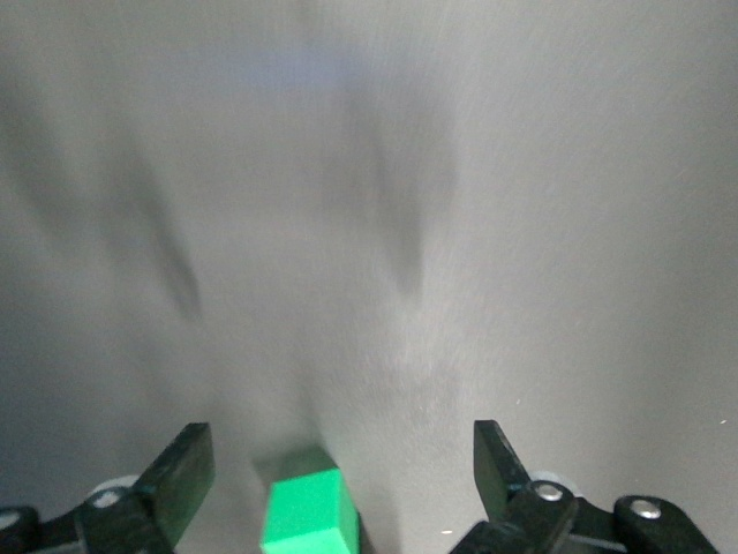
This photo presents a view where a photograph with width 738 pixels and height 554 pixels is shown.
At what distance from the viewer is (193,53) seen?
153 millimetres

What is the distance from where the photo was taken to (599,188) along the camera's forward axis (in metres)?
0.183

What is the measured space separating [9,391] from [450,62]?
23.4 centimetres

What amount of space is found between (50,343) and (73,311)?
0.068ft

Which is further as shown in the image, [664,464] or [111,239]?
[664,464]

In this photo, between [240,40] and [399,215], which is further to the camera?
[399,215]

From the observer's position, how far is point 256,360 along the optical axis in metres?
0.203

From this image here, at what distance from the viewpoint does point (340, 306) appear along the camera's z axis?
196 millimetres

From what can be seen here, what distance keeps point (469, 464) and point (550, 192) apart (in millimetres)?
146

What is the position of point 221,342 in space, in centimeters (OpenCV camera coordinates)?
(-6.7, 2.7, 19.8)

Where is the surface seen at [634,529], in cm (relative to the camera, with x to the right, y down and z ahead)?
(5.4, 5.1, 9.1)

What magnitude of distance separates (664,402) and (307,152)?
0.714 feet

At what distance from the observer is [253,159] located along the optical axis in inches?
6.62

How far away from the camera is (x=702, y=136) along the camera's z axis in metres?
0.177

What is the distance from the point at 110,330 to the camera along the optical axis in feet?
0.629

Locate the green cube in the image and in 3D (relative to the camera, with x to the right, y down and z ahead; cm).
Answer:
(305, 516), at (-3.2, 10.9, 20.7)

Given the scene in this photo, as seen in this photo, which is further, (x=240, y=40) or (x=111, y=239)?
(x=111, y=239)

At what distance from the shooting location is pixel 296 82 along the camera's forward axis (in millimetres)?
159
